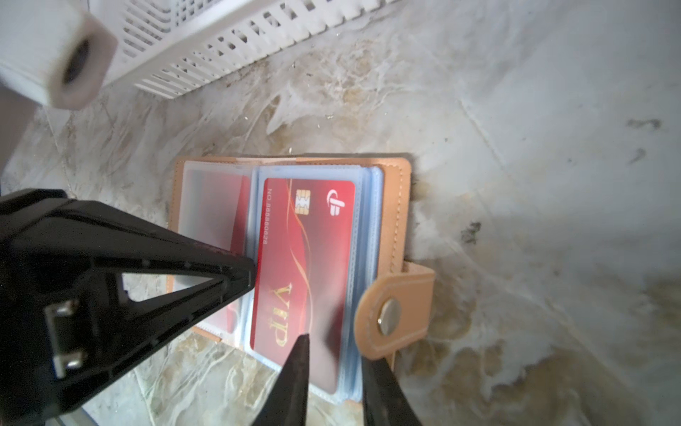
lateral correction for the tan card holder near (379,321): Right.
fingertips to the red VIP credit card near (306,220): Left: 0.01 m; up: 0.03 m; forward: 0.04 m.
the tan card holder near (379,321) vertical alignment error from the gripper axis, hand camera: Up: 0.03 m.
the white slotted basket near (185,42) in-plane gripper correction: Left: 0.07 m; up: 0.10 m.
the white slotted basket near (185,42) z-depth: 0.11 m.
